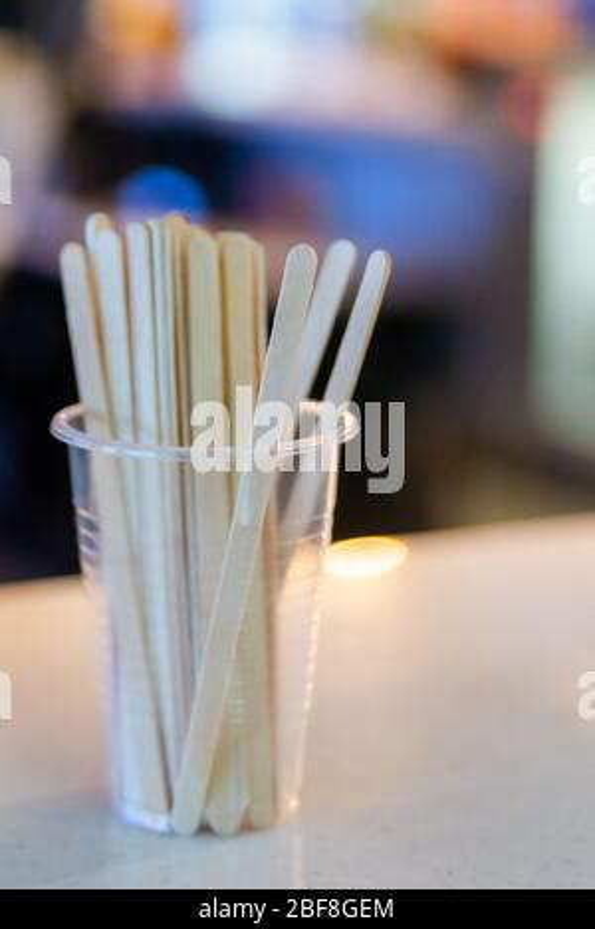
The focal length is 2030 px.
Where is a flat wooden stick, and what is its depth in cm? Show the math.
Pixel: (237, 377)
Endpoints: (231, 828), (237, 234)
Size in the image = sqrt((237 - 231)^2 + (828 - 234)^2) = 594 px
True size ≈ 13.8 cm
Distance from the camera = focal length * true size / size in the image = 2030 * 13.8 / 594 = 47.2 cm
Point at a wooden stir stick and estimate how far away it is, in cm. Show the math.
Pixel: (240, 555)
Endpoints: (181, 832), (304, 246)
Size in the image = sqrt((304 - 181)^2 + (832 - 246)^2) = 599 px
True size ≈ 13.7 cm
Distance from the camera = focal length * true size / size in the image = 2030 * 13.7 / 599 = 46.4 cm
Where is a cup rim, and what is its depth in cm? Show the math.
Pixel: (185, 452)
Endpoints: (54, 436), (359, 428)
Size in the image = sqrt((359 - 54)^2 + (436 - 428)^2) = 305 px
True size ≈ 7.3 cm
Distance from the camera = focal length * true size / size in the image = 2030 * 7.3 / 305 = 48.6 cm
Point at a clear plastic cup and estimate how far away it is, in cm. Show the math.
Pixel: (175, 603)
Endpoints: (183, 448), (223, 832)
Size in the image = sqrt((223 - 183)^2 + (832 - 448)^2) = 386 px
True size ≈ 9.2 cm
Distance from the camera = focal length * true size / size in the image = 2030 * 9.2 / 386 = 48.4 cm
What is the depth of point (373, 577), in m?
0.685
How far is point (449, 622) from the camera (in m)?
0.637
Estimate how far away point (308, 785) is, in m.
0.515
